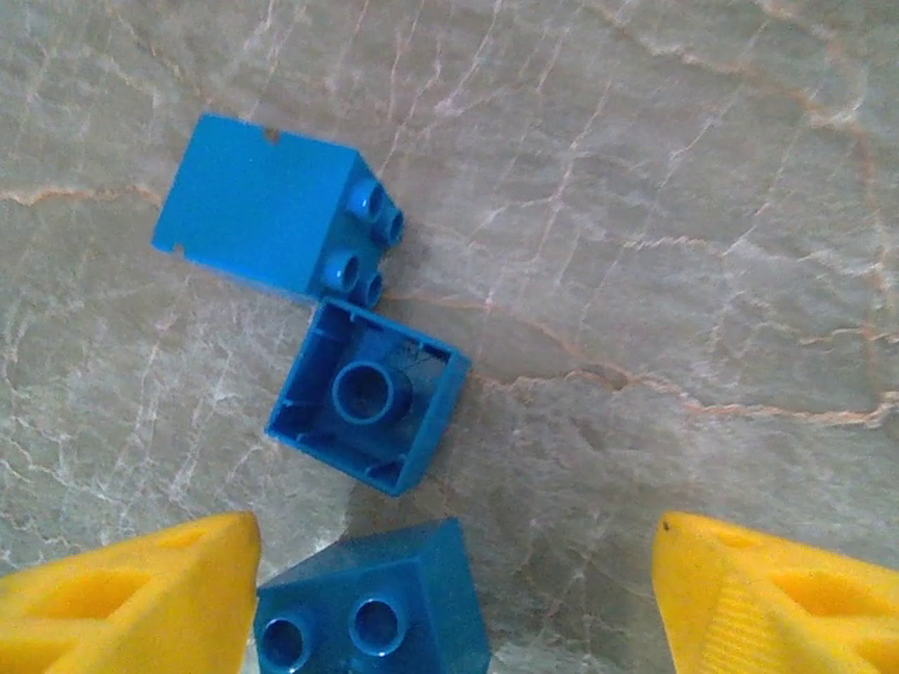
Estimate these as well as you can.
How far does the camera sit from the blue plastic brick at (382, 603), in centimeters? The depth is 9.0 centimeters.
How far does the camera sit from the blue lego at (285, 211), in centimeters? The depth is 11.2 centimeters.
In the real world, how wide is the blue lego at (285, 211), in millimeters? Something like 32 millimeters.
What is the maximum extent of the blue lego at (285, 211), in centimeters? Estimated 4.9 centimeters.
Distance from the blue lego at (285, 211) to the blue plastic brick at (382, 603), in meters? That's roughly 0.076 meters.
